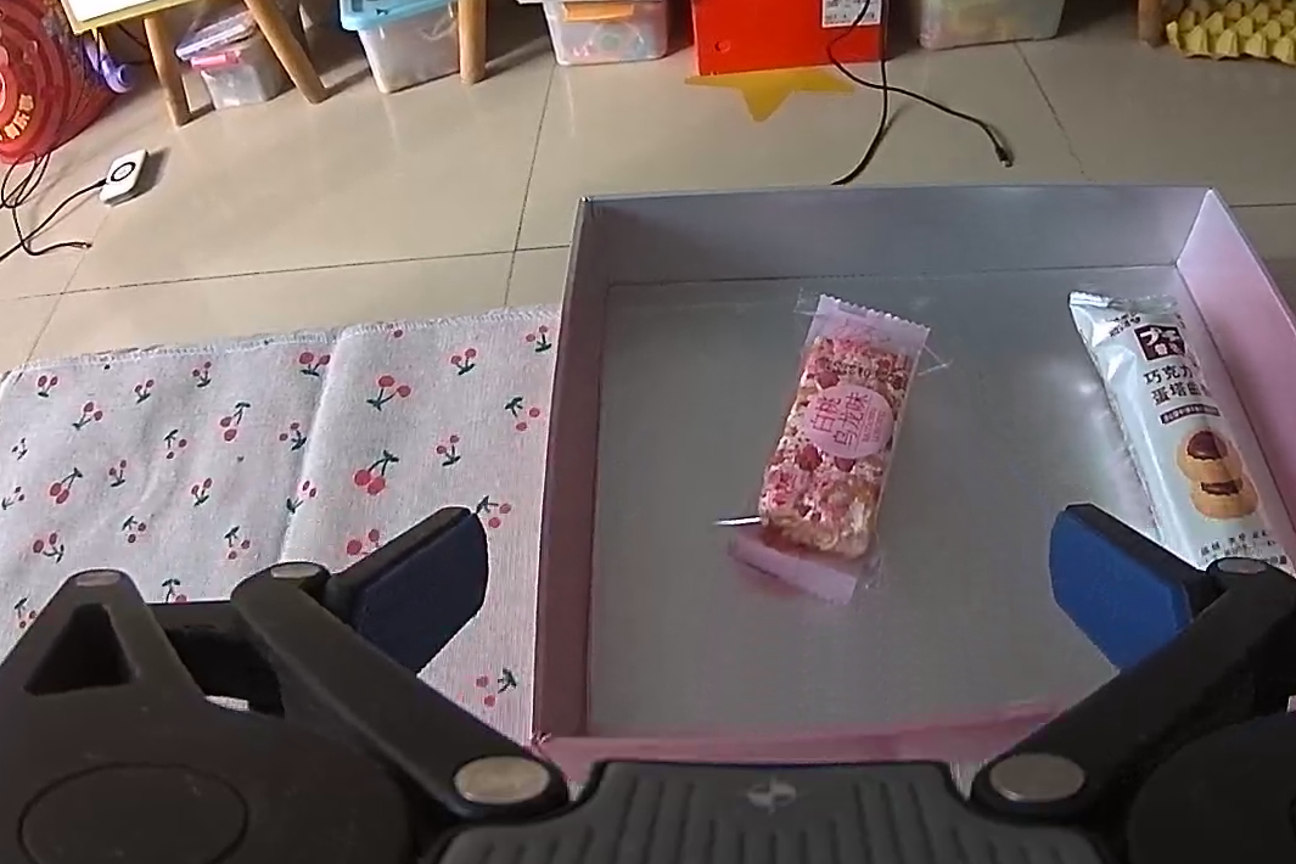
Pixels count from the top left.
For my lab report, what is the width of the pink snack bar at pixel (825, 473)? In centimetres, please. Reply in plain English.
My estimate is 3.3 cm.
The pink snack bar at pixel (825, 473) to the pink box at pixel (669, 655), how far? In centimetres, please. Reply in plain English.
Approximately 7.0 cm.
